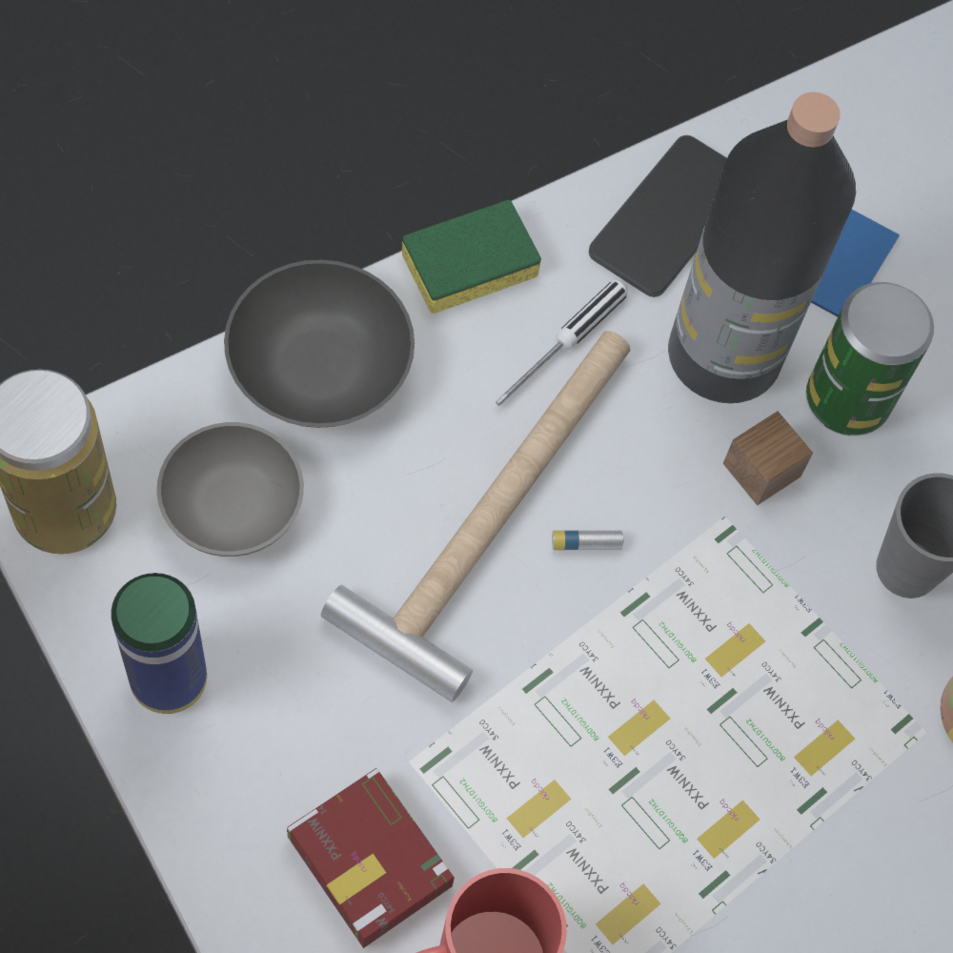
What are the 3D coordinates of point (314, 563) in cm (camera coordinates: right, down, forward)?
(-11.6, 6.2, 140.5)

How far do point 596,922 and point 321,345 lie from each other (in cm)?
46.9

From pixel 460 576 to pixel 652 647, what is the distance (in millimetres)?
145

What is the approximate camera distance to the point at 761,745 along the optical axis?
1.370 metres

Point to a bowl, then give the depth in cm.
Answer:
(230, 489), 142.0 cm

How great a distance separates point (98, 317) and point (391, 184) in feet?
1.229

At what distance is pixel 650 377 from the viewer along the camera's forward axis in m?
1.486

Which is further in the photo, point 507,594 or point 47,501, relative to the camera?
point 507,594

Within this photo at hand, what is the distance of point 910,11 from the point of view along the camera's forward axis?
2.456 m

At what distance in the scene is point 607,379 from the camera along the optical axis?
57.65 inches

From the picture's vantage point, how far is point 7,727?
199.7 centimetres

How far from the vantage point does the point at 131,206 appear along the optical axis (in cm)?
226.4

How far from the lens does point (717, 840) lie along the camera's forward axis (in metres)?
1.339

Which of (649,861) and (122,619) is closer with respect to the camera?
(122,619)

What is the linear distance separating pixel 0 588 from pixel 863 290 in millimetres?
1051

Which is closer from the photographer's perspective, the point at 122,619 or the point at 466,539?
the point at 122,619

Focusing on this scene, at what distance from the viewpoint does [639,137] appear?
235.0 centimetres

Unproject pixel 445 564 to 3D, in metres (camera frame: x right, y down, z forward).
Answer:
(-0.022, 0.062, 1.384)
